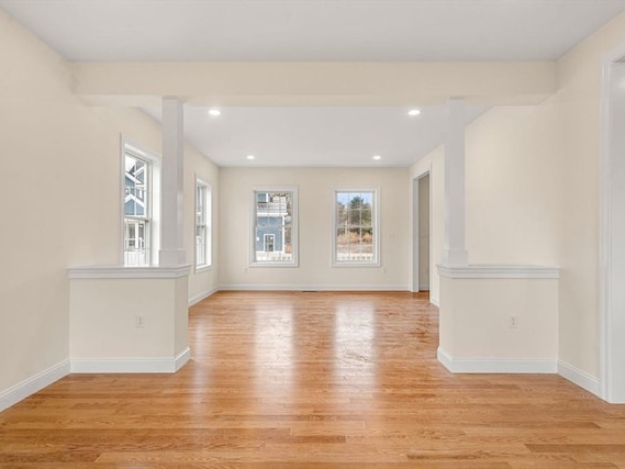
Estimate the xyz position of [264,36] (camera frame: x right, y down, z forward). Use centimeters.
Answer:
(-37, -151, 269)

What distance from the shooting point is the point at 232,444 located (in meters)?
1.98

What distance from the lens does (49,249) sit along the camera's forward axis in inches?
112

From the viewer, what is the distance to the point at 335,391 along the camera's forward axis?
2622mm

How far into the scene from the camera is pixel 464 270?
3.04 meters

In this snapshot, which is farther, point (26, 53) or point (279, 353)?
point (279, 353)

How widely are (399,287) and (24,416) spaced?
648cm

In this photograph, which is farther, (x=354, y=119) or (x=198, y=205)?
(x=198, y=205)

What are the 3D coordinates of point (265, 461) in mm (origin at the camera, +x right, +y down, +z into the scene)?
(-243, 1176, 1828)

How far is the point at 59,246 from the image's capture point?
9.73ft

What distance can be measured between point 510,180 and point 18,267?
175 inches

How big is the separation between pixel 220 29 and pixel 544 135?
9.56 feet

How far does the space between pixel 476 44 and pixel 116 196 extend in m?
3.71

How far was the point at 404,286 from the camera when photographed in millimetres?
7599

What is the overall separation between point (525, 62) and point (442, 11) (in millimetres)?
1202

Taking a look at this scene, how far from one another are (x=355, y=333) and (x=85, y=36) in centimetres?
383

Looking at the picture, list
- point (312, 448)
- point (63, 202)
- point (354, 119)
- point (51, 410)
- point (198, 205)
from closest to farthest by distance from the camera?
point (312, 448), point (51, 410), point (63, 202), point (354, 119), point (198, 205)

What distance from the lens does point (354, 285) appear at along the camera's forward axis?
7.63m

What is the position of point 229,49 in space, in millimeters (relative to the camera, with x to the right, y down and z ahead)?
(-679, -1503, 2886)

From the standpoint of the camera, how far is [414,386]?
8.96 ft

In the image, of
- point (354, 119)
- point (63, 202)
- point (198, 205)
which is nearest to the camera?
point (63, 202)

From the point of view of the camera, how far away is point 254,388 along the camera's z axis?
8.86 ft

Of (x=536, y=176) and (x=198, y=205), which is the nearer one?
(x=536, y=176)
